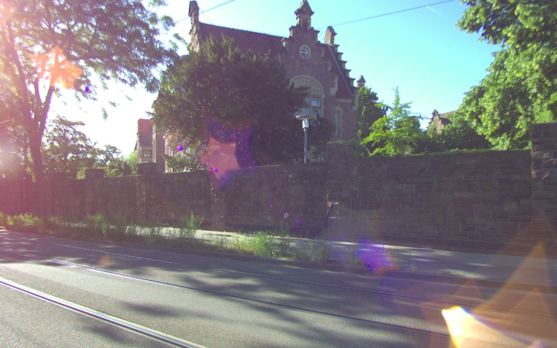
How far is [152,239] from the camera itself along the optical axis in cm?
1119

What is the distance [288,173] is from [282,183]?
0.39 meters

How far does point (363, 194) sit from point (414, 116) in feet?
129

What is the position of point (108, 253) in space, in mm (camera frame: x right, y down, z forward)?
(-4754, 2155, 9725)

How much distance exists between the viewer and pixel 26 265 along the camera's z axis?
7.73 m

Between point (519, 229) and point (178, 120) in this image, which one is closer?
point (519, 229)

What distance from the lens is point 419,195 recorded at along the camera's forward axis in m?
9.47

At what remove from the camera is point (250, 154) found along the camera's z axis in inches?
750

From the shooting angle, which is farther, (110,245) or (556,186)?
(110,245)

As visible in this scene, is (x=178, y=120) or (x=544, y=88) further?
(x=178, y=120)

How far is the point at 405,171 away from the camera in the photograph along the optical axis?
9.66 metres

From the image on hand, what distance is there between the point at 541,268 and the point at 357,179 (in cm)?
463

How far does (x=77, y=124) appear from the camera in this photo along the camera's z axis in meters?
43.2

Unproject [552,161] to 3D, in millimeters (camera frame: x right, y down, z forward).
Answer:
(5612, -228, 7944)

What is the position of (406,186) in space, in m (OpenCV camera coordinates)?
(3.28, 0.31, 9.66)

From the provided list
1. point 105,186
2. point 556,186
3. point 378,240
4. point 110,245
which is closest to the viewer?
point 556,186

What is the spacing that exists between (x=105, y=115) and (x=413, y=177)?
16.5 meters

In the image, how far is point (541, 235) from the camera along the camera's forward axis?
7.97 meters

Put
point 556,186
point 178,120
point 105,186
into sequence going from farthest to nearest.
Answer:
point 178,120 > point 105,186 > point 556,186

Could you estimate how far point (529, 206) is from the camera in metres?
8.22

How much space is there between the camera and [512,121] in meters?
15.2

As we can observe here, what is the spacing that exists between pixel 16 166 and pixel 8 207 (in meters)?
39.7

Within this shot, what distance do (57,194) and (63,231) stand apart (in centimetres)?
923
